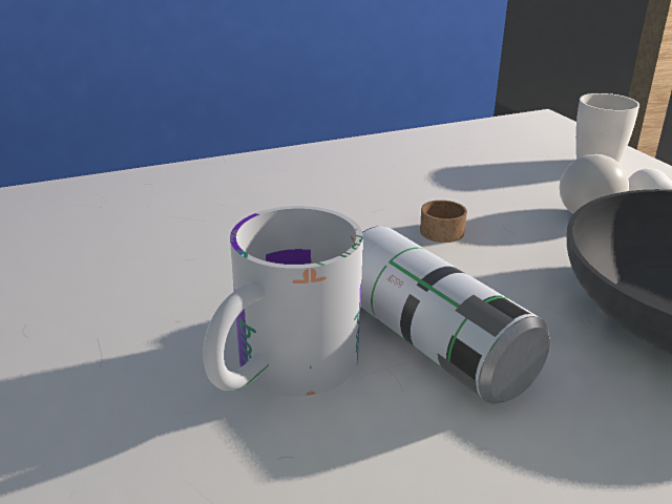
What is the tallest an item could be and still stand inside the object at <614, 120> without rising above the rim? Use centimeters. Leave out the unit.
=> 6.0
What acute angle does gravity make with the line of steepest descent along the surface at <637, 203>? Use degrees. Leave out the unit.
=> 13
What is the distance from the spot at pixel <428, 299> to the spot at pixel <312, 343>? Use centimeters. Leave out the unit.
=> 7.1
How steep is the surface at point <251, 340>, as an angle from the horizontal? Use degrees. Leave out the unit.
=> 89
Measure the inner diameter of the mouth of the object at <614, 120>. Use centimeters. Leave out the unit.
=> 4.9
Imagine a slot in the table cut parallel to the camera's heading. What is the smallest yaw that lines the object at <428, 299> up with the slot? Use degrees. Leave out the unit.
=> 36
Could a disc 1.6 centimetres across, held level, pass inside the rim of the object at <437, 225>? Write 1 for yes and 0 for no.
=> 1
